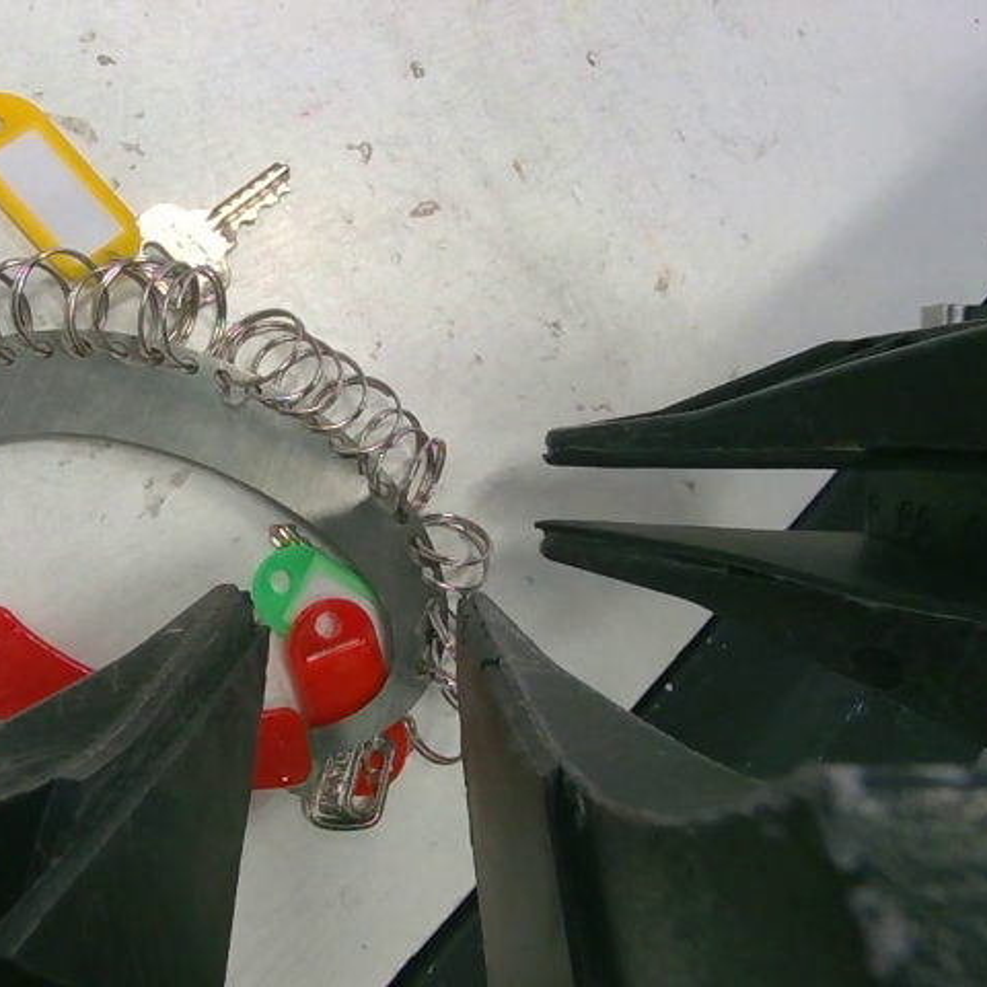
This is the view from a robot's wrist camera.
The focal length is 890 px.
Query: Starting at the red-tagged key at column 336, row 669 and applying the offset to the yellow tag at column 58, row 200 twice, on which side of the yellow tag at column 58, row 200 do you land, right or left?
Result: Left
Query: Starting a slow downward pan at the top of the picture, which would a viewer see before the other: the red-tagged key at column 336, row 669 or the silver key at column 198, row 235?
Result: The silver key
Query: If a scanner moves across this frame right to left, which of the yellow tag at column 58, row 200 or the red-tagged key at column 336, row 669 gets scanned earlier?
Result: The red-tagged key
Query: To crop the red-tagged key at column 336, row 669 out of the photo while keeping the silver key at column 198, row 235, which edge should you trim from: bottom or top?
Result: Bottom
